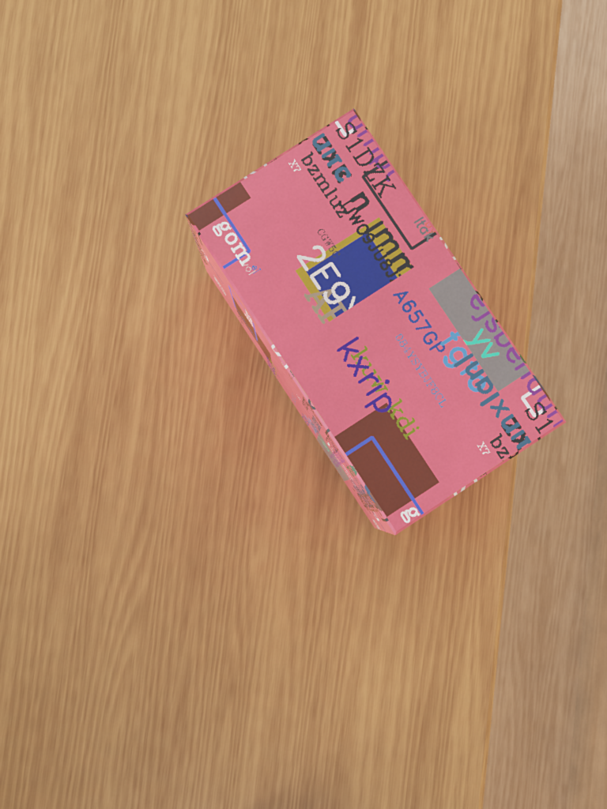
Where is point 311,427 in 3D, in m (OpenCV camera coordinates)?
(0.003, 0.008, 0.364)

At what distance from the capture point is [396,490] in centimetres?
29.9

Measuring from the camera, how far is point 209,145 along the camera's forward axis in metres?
0.39

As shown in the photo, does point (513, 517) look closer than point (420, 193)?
No

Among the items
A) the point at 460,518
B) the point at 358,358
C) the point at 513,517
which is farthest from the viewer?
the point at 513,517

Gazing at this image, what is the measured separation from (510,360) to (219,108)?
0.540 feet

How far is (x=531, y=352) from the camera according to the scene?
1.28 m

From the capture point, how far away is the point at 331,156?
308 millimetres

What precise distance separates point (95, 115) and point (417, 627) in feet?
0.76

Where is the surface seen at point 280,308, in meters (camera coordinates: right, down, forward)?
(-0.007, -0.029, 0.304)

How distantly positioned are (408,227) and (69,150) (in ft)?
0.50

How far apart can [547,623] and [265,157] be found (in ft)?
3.25

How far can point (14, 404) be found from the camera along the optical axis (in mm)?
379

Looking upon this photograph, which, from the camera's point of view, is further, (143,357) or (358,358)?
(143,357)

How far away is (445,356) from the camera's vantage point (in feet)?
0.99

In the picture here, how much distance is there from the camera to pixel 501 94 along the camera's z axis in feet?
1.29

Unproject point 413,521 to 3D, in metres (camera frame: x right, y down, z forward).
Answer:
(0.033, 0.035, 0.298)

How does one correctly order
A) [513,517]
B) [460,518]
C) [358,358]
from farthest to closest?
[513,517]
[460,518]
[358,358]

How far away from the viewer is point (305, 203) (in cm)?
30.7

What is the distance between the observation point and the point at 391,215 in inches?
12.08

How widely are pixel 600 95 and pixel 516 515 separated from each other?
0.56 m

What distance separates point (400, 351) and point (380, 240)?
3.5cm
